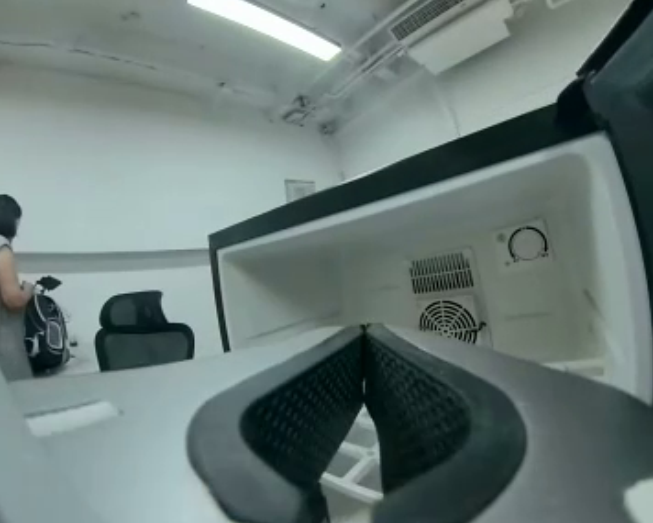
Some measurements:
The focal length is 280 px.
Let me know the depth of the surface at (411, 377). Tell me briefly.
The depth is 0.08 meters.
Tell me how far it is between the surface at (411, 118) and the surface at (411, 377). Tell me briefly.
That's roughly 3.22 meters.
Any idea how far the surface at (268, 199) is from the surface at (167, 248)? Tell me briefly.
Roughly 1.19 meters in a straight line.
From the surface at (197, 193), how far is the surface at (158, 94)? Tell me briefly.
roughly 1.13 meters
Please tell me the depth of the surface at (197, 193) as seen from the camera. Tell me briefly.
Its depth is about 2.62 meters.
camera to the surface at (167, 248) distance pls
Tell me briefly.
2.44 meters from the camera.
how far away is the surface at (180, 66) from the camera in this shot
Tell me briefly.
It's 2.13 meters away.
